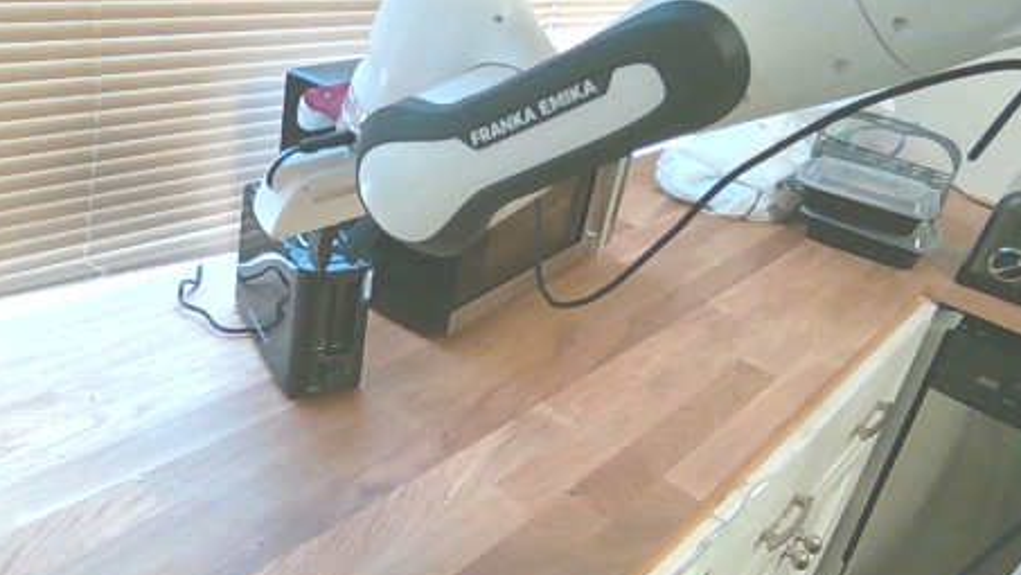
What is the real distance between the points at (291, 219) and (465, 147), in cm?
23.4
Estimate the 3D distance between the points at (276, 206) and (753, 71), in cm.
37.6
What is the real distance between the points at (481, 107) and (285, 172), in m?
0.222
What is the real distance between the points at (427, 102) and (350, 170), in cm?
15.7
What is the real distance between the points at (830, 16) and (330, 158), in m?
0.378
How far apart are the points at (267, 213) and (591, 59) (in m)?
0.328
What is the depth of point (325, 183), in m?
0.677
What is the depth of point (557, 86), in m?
0.453
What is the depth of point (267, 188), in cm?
68.3
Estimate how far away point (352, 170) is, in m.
0.684
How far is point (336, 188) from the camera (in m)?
0.697
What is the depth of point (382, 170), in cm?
53.2
